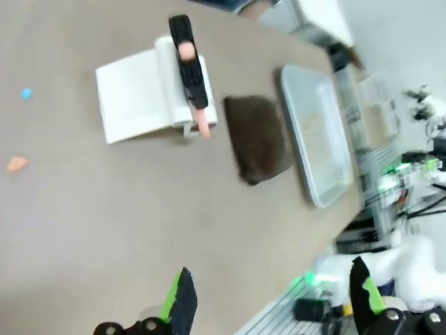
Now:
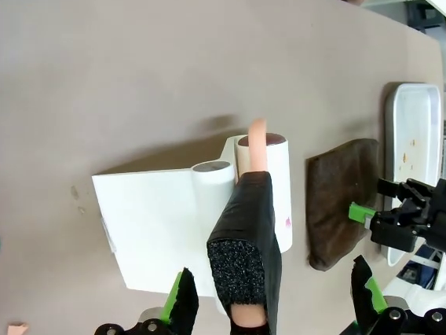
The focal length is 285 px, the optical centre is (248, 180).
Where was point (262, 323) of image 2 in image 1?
[194, 54]
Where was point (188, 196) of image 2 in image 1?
[153, 61]
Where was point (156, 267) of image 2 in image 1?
[131, 114]
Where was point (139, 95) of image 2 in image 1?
[122, 39]
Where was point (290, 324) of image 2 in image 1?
[241, 235]
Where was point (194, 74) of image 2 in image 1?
[149, 36]
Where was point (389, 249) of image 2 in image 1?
[314, 188]
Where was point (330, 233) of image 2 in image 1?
[252, 151]
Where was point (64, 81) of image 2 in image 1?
[85, 25]
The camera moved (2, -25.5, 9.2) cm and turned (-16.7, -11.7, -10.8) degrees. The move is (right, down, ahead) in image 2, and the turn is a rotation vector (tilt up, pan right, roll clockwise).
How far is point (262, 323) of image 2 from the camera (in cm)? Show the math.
Match in image 1: (194, 54)
Lens distortion: too large to triangulate
Depth by eye ≈ 11.7 cm
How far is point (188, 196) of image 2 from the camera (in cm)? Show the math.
Match in image 1: (153, 61)
Lens distortion: too large to triangulate
Depth by eye ≈ 17.9 cm
